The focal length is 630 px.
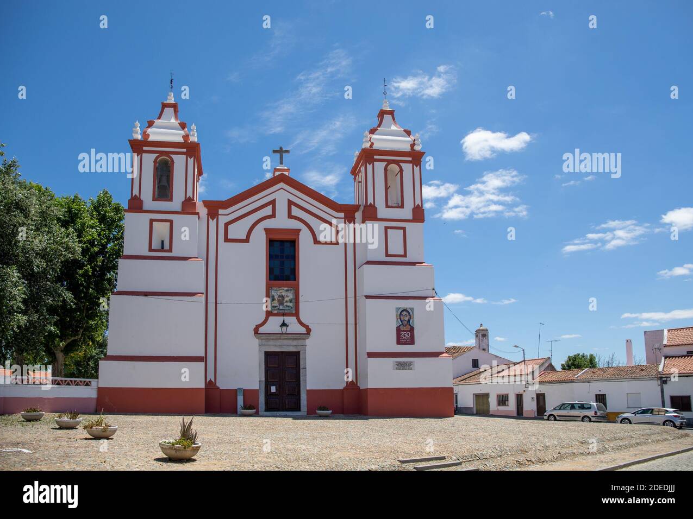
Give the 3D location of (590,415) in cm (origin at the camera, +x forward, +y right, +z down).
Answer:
(3314, 1279, 818)

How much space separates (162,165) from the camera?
2576 centimetres

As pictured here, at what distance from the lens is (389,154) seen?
26.6 m

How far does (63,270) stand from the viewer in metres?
28.2

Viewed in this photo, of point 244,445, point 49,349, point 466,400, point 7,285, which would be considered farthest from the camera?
point 466,400

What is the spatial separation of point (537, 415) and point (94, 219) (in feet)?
98.8

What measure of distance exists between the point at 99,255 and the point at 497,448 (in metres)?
22.0

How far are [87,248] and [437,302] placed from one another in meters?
16.0

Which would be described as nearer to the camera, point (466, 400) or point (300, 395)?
point (300, 395)

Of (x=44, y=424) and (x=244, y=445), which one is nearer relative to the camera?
(x=244, y=445)

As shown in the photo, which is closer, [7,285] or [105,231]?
[7,285]

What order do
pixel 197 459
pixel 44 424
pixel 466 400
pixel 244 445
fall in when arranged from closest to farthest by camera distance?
pixel 197 459
pixel 244 445
pixel 44 424
pixel 466 400

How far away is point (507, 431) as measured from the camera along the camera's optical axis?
17.9m

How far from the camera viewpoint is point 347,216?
26.8 meters

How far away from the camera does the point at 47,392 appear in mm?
20476

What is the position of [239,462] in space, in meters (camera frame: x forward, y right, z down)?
(10.90, -1.84, 3.50)

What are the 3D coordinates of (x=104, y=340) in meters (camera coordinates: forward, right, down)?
(41.75, -15.99, 5.32)

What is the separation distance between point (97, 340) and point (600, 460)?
26323 millimetres

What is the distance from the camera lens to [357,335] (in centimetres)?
2542

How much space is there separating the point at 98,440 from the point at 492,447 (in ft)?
27.5

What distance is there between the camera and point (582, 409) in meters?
33.6

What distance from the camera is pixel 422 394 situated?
24.3 m

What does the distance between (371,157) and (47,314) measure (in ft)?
46.9
